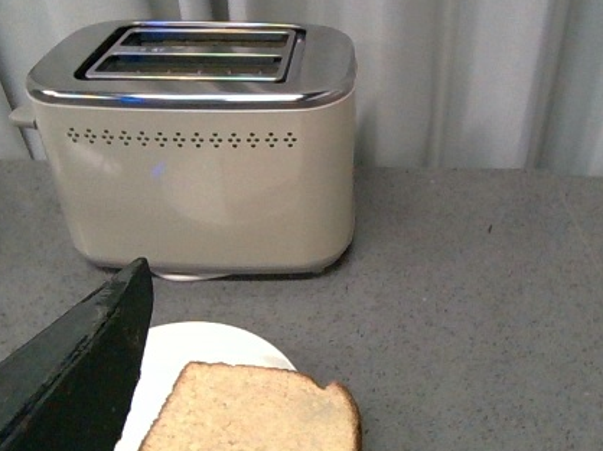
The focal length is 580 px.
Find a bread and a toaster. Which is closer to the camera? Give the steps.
Bread: pixel (237, 425), depth ~ 35.9 cm
Toaster: pixel (199, 139), depth ~ 41.9 cm
Comparison: 35.9 < 41.9
Closer to the camera: bread
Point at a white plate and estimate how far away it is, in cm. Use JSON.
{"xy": [195, 340], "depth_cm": 42.9}
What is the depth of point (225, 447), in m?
0.348
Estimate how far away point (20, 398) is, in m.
0.066
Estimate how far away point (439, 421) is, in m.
0.384
